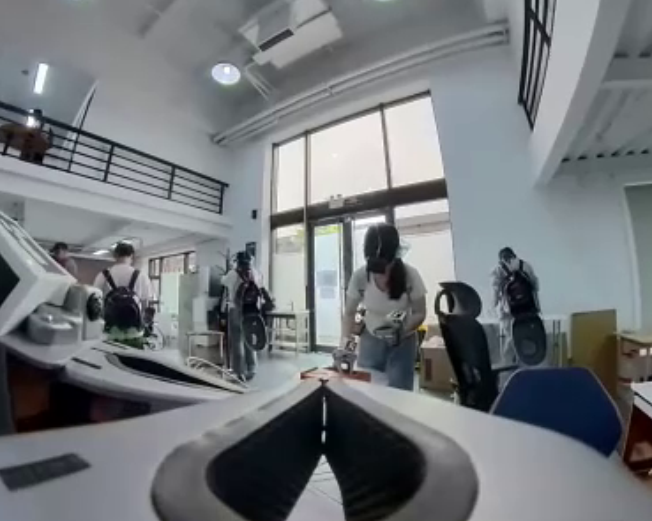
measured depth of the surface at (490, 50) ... 120.9in
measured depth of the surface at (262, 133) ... 211.3in
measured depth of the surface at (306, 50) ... 145.4in
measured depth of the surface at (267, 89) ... 189.1in
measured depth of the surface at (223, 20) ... 138.3in
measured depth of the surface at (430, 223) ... 149.7in
